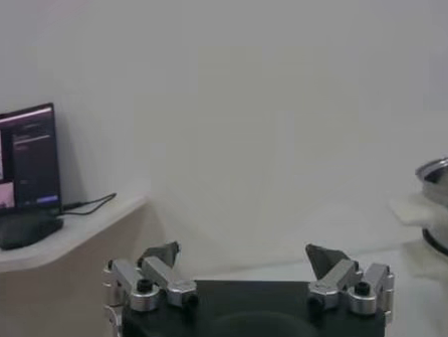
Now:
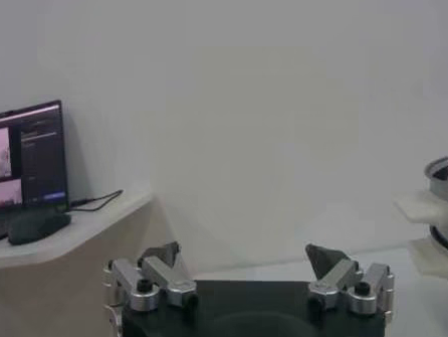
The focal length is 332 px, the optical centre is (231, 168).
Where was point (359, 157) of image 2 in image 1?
[352, 159]
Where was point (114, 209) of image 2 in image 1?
[107, 213]
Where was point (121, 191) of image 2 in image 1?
[114, 194]
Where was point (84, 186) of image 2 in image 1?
[78, 189]
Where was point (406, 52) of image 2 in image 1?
[398, 55]
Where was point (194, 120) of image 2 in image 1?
[188, 122]
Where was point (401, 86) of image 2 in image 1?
[393, 88]
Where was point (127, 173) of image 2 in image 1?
[120, 176]
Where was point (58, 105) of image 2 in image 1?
[51, 107]
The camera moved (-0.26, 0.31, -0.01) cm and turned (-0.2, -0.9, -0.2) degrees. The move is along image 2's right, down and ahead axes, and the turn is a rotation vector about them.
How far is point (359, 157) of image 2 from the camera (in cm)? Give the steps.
In image 1: (352, 159)
Lens distortion: small
With the camera's turn undone = (352, 159) rotated by (0.2, 0.9, 0.2) degrees = (358, 158)
Disparity in x = 358 - 359 = -1 px, too small to triangulate
Depth: about 70.4 cm
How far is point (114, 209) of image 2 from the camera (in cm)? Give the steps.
In image 1: (107, 213)
Lens distortion: small
With the camera's turn undone = (107, 213) rotated by (0.2, 0.9, 0.2) degrees = (113, 211)
Disparity in y = 211 - 209 = 2 px, too small to triangulate
Depth: about 65.3 cm
